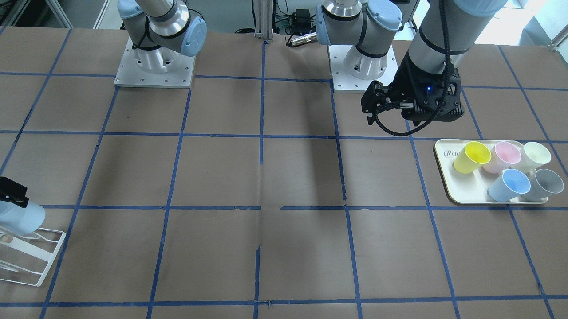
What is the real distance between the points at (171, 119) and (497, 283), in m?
1.023
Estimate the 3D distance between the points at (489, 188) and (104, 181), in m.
1.100
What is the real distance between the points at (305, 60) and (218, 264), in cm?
77.3
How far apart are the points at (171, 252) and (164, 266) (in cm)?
3.7
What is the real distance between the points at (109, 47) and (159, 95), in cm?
32.0
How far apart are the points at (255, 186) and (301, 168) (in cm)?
15.0
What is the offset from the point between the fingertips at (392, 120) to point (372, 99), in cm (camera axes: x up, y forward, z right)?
2.6, -7.8, -6.3
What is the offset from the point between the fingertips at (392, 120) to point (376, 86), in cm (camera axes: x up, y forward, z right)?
4.5, -9.4, -6.0
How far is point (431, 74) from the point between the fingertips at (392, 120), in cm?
16.2
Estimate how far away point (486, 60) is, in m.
1.197
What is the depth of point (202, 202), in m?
0.857
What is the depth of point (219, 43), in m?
1.167
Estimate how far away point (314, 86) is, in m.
1.088
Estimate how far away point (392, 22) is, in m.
0.921
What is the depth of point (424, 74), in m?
0.463
